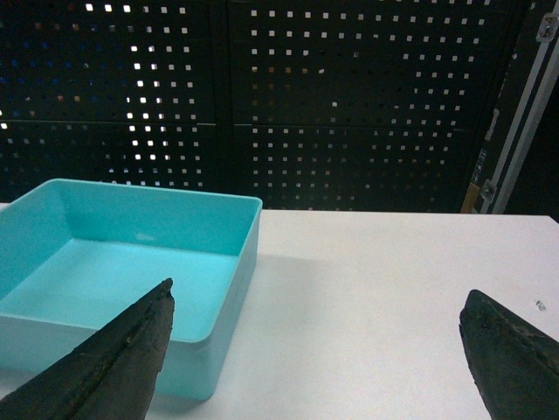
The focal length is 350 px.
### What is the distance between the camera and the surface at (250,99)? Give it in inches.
30.9 in.

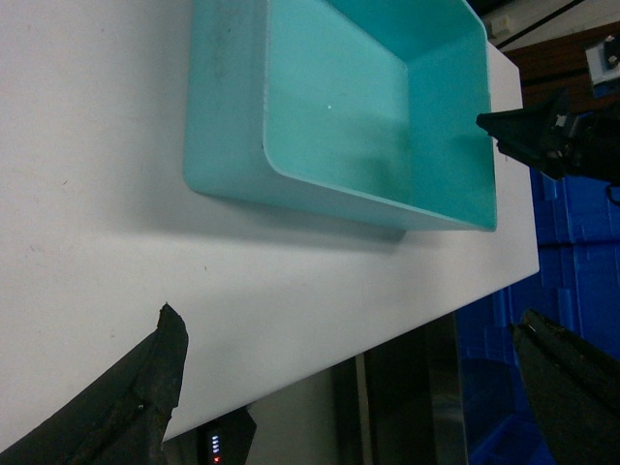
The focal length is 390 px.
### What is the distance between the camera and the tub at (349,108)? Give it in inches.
15.7 in.

